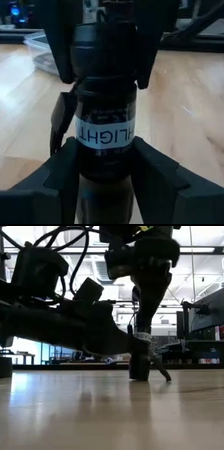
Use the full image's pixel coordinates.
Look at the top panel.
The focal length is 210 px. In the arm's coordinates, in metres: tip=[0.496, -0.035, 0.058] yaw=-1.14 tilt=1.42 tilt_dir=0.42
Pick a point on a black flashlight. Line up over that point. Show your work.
Black flashlight: pixel (104, 131)
Spot straight below the gripper: (98, 212)
Gap right in the image ≈ -0.003 m
Gap up in the image ≈ -0.018 m, ignoring height (the point only appears above the landing spot because of the viewpoint)
Image right, in the arm's axes = (cos(yaw), sin(yaw)) = (cos(-1.14), sin(-1.14)) = (0.418, -0.909)
Image up, in the arm's axes = (-sin(yaw), cos(yaw)) = (0.909, 0.418)
Move = gap right × image right + gap up × image up = -0.003 × (0.418, -0.909) + (-0.018) × (0.909, 0.418) = (-0.018, -0.005) m
Target = tip + move = (0.496, -0.035) + (-0.018, -0.005) = (0.478, -0.040) m
Length of the move = √((-0.018)² + (-0.005)²) = 0.019 m
Lined up before the move (within 0.02 m)? 0.019 < 0.02, so yes
